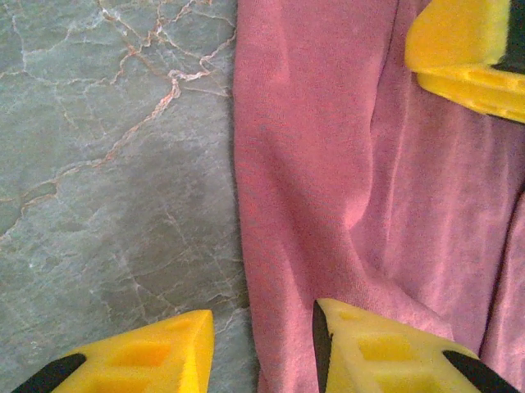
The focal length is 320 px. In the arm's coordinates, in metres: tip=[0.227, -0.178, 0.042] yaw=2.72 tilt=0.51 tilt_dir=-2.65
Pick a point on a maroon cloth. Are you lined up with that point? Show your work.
Maroon cloth: at (380, 188)
Spot straight below the gripper: (236, 283)
Error right in the image ≈ 0.062 m
Error up in the image ≈ 0.035 m
Image right, in the arm's axes = (cos(yaw), sin(yaw)) = (cos(2.72), sin(2.72)) = (-0.912, 0.409)
Image up, in the arm's axes = (-sin(yaw), cos(yaw)) = (-0.409, -0.912)
Move = error right × image right + error up × image up = 0.062 × (-0.912, 0.409) + 0.035 × (-0.409, -0.912) = (-0.071, -0.007) m
Goal = tip + move = (0.227, -0.178) + (-0.071, -0.007) = (0.156, -0.185) m
Length of the move = √((-0.071)² + (-0.007)²) = 0.071 m
Lined up (within 0.02 m)? 0.071 ≥ 0.02, so no
